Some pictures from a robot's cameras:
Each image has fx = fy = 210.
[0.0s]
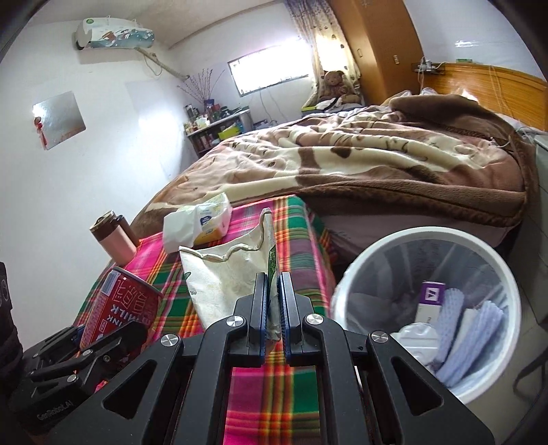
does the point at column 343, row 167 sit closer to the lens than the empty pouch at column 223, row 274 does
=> no
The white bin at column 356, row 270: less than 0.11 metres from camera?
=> no
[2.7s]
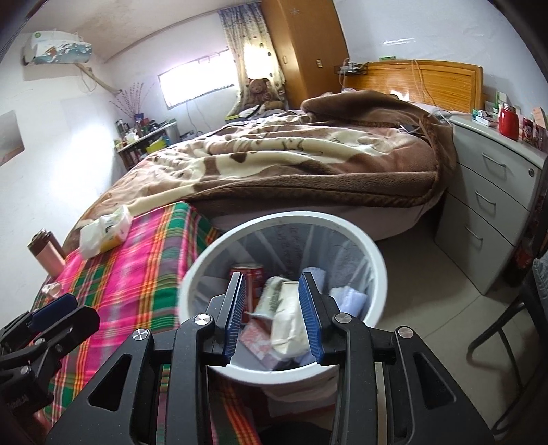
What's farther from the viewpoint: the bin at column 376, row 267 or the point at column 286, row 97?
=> the point at column 286, row 97
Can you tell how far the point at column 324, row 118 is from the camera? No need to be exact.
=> 0.99 metres
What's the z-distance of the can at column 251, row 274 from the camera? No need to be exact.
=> 0.29 metres
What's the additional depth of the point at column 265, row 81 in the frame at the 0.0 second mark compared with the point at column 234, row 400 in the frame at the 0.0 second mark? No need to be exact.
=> 2.02 metres
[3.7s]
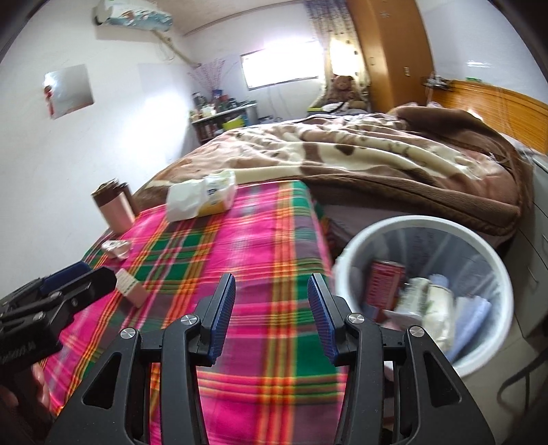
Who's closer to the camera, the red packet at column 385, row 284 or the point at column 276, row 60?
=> the red packet at column 385, row 284
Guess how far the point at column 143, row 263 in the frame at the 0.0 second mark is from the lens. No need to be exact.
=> 0.43 metres
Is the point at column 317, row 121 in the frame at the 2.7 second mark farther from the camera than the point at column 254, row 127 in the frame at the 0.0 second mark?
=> no
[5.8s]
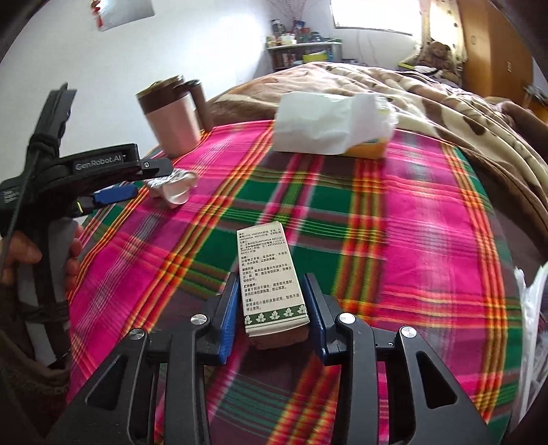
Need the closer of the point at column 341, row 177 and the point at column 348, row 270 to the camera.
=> the point at column 348, row 270
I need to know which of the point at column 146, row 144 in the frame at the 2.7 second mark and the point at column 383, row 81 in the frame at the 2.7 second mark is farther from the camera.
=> the point at column 146, row 144 in the frame at the 2.7 second mark
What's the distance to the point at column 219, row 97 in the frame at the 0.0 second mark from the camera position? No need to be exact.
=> 2.32 metres
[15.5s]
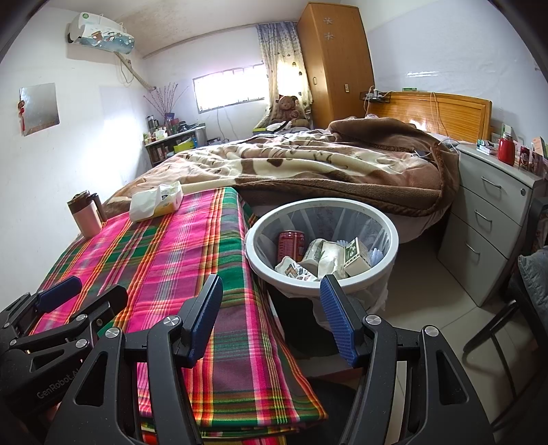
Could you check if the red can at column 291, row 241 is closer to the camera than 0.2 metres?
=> no
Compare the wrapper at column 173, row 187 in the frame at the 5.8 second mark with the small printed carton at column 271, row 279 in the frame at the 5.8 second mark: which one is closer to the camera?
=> the small printed carton
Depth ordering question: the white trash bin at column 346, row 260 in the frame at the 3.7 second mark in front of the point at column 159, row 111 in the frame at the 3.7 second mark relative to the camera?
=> yes
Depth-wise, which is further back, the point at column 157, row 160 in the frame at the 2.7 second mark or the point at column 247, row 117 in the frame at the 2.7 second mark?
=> the point at column 247, row 117 in the frame at the 2.7 second mark
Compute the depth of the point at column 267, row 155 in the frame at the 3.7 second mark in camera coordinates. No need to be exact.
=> 0.86 metres
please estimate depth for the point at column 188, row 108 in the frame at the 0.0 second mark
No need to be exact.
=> 2.26 metres
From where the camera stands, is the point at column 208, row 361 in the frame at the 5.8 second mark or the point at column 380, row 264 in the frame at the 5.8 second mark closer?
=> the point at column 208, row 361 in the frame at the 5.8 second mark
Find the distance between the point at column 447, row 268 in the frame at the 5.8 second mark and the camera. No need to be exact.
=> 0.12 metres
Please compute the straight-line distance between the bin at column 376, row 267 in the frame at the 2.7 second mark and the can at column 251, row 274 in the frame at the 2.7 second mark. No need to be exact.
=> 0.16 metres
